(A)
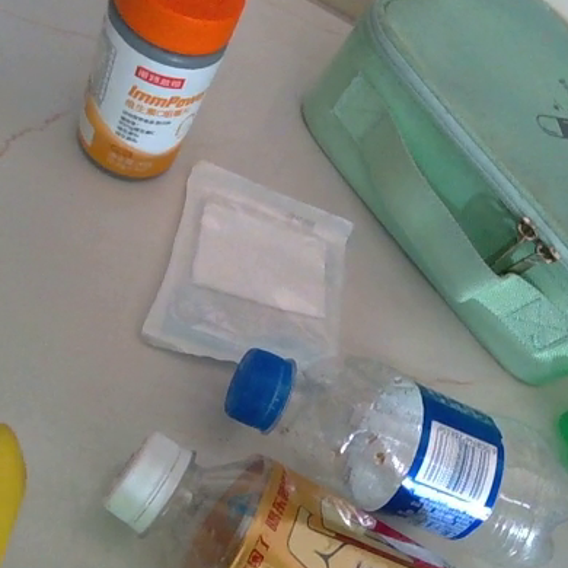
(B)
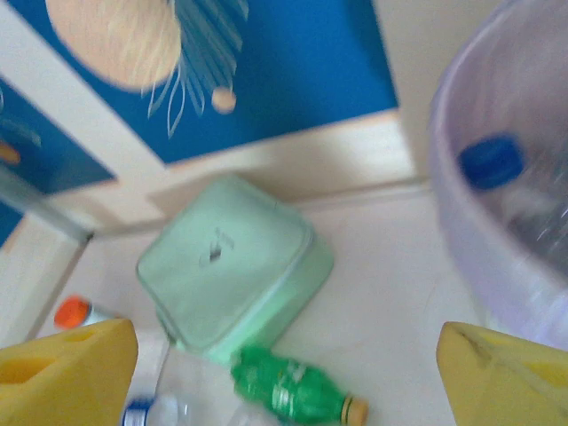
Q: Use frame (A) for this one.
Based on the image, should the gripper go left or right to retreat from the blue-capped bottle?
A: left
